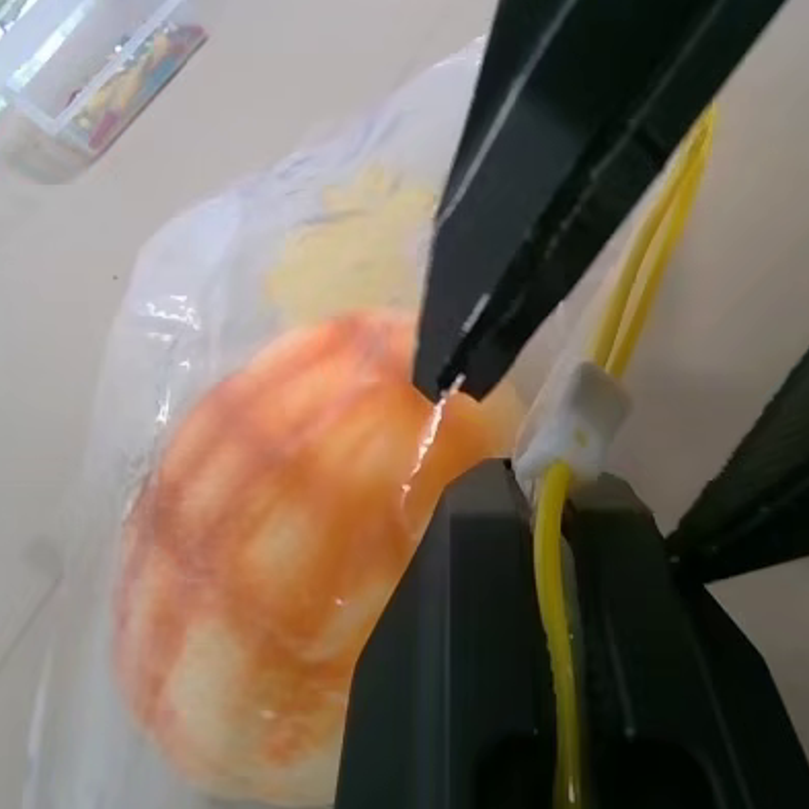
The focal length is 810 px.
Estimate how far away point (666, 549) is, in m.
0.079
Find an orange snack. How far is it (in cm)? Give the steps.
Pixel: (282, 512)
Edge pixels: (176, 765), (401, 317)
Size in the image = sqrt((401 - 176)**2 + (765 - 317)**2) = 501 px
Actual size ~ 8.2 cm
Distance from the camera = focal length * actual size / size in the image = 810 * 8.2 / 501 = 13.3 cm
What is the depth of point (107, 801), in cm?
14.9
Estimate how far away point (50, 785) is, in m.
0.162
